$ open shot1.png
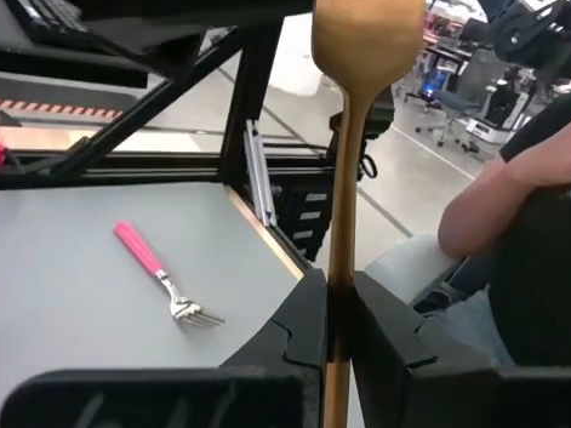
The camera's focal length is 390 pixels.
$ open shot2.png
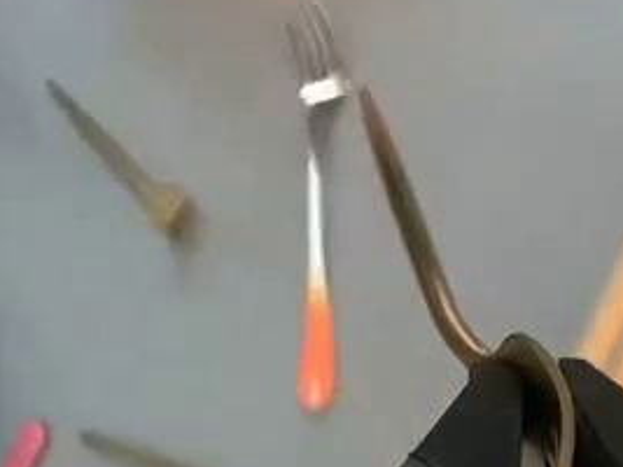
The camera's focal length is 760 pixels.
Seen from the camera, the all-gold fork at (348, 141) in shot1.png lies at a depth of 9 centimeters.
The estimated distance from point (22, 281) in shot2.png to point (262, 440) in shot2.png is 21 centimeters.
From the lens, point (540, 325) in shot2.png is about 29 centimeters away.
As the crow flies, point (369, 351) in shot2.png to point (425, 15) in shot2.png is 16 centimeters.
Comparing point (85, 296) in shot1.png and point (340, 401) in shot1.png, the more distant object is point (85, 296) in shot1.png.
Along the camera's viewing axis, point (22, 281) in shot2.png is 50 centimeters out.
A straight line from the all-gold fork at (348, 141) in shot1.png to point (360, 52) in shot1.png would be 2 centimeters long.
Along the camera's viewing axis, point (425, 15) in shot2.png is 36 centimeters out.
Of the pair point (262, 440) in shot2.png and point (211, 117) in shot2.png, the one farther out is point (211, 117) in shot2.png.
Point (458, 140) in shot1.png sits 472 centimeters from the camera.
